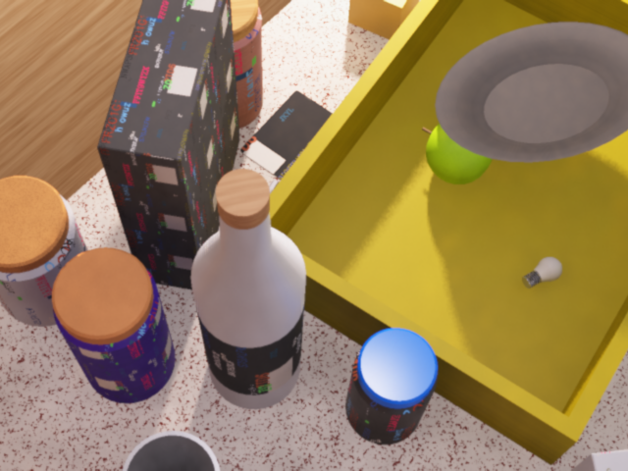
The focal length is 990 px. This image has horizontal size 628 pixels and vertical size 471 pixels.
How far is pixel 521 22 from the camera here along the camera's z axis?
979 millimetres

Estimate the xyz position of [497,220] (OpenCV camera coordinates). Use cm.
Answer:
(16.3, -1.4, 88.2)

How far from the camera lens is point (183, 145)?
64.9 centimetres

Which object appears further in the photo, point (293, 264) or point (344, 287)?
point (344, 287)

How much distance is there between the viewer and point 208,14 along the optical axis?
27.41 inches

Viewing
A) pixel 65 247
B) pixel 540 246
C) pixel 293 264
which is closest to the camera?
pixel 293 264

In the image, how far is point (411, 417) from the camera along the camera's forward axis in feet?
2.38

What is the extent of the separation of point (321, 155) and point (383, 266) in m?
0.11

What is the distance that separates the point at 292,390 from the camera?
0.81 metres

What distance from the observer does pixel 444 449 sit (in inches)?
31.22

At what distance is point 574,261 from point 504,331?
0.09 meters

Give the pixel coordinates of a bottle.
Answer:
(249, 297)

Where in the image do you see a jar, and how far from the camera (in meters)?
(114, 324), 0.669 meters

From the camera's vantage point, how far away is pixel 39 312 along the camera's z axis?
79.3cm

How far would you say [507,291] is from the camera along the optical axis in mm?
852

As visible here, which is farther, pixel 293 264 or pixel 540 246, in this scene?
pixel 540 246

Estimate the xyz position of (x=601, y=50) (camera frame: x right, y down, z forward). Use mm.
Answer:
(249, -160, 864)

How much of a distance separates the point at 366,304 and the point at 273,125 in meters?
0.23

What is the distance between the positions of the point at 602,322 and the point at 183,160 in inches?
15.80

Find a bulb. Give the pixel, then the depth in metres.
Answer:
(544, 272), 0.841 metres
